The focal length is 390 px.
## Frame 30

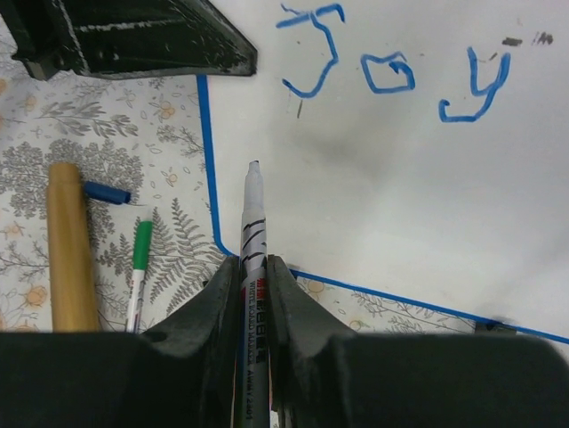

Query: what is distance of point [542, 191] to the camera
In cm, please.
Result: About 19.6 centimeters
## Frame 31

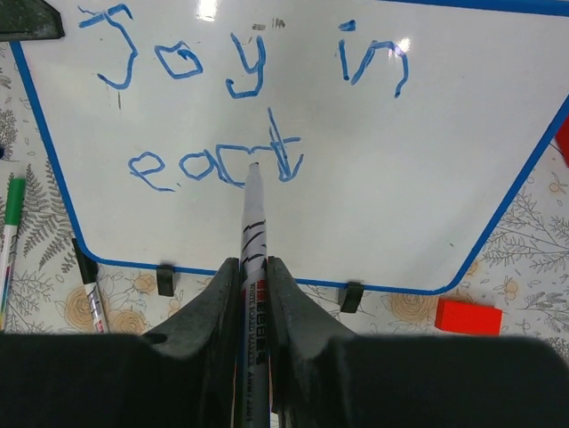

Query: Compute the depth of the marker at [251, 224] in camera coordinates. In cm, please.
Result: About 15.1 centimeters
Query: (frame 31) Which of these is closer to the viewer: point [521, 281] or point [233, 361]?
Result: Point [233, 361]
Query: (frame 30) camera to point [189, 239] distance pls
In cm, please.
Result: About 32.7 centimeters
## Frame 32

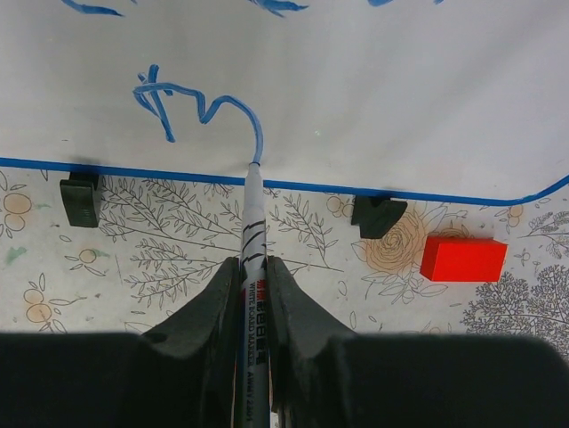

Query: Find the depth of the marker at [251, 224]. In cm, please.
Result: About 15.0 centimeters
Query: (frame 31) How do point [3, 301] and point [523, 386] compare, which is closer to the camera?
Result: Point [523, 386]
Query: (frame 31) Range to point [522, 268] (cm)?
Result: About 35.7 centimeters
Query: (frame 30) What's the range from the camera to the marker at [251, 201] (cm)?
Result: About 15.8 centimeters
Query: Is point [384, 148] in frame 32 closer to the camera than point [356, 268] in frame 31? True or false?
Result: True
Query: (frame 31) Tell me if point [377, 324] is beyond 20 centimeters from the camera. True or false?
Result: True
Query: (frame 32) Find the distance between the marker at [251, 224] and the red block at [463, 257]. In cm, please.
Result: About 15.8 centimeters
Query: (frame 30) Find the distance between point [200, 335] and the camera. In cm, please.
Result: About 7.5 centimeters
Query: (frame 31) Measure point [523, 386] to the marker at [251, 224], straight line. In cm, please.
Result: About 12.3 centimeters
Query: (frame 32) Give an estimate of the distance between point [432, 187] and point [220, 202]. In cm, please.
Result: About 11.3 centimeters
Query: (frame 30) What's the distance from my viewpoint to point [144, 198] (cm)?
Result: About 33.7 centimeters
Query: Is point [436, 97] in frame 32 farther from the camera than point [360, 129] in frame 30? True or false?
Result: False
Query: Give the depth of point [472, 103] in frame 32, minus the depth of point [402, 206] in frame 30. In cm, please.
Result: -6.9 centimeters
